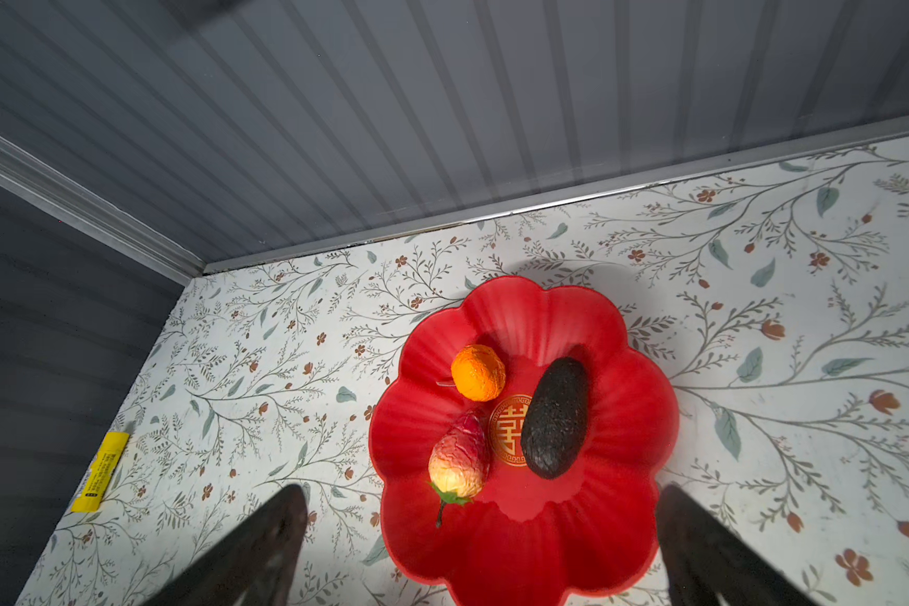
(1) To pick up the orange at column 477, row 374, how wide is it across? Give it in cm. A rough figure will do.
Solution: 5 centimetres
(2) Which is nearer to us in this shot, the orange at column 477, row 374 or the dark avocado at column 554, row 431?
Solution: the dark avocado
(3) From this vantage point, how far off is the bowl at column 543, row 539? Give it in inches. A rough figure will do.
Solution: 11 inches
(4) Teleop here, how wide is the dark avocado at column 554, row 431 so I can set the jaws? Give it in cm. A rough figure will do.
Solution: 5 centimetres
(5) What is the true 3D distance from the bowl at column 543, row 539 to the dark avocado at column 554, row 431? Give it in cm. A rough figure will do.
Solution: 8 centimetres
